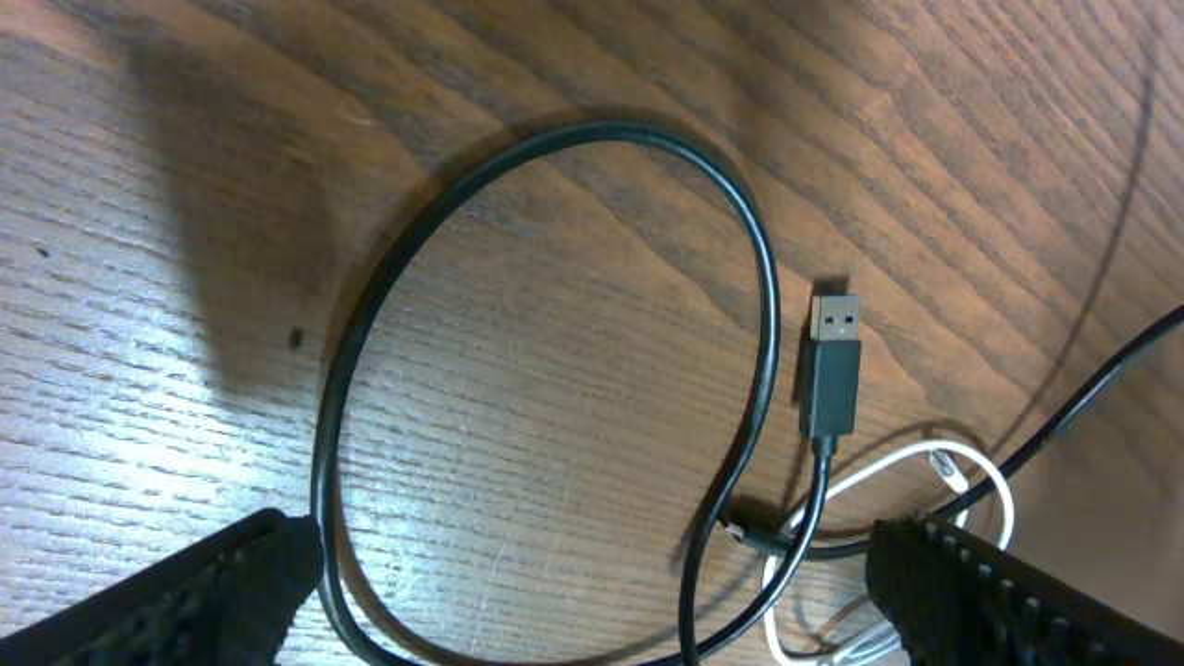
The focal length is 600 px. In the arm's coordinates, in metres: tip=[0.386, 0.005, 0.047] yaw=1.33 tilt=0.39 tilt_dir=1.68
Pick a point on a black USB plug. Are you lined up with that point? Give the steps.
Black USB plug: at (833, 345)
Going straight down, the gripper lands at: (509, 403)
Offset right in the image ≈ 0.088 m
Offset up in the image ≈ 0.008 m
Image right, in the arm's axes = (cos(yaw), sin(yaw)) = (cos(1.33), sin(1.33)) = (0.238, 0.971)
Image up, in the arm's axes = (-sin(yaw), cos(yaw)) = (-0.971, 0.238)
Move = offset right × image right + offset up × image up = 0.088 × (0.238, 0.971) + 0.008 × (-0.971, 0.238) = (0.013, 0.087) m
New position = tip + move = (0.386, 0.005) + (0.013, 0.087) = (0.399, 0.092) m
Distance to move = √(0.013² + 0.087²) = 0.088 m
Lined up (within 0.02 m)? 0.088 ≥ 0.02, so no
